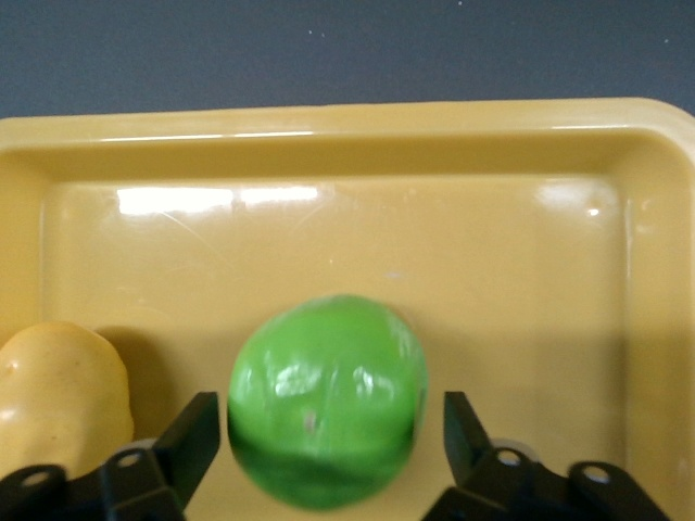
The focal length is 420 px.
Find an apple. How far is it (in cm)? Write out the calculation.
Location: (327, 392)
Endpoints: (228, 402), (424, 402)
Size in the image = 424 - 228 = 196 px
True size ≈ 6.5 cm
Distance from the camera = focal length · true size / size in the image = 420 · 6.5 / 196 = 13.9 cm
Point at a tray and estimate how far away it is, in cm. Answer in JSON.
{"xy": [327, 240], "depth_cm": 19.9}
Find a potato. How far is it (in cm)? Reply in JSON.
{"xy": [60, 396], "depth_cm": 15.6}
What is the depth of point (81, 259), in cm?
21.0
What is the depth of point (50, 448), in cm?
15.1
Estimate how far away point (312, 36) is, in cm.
20.2
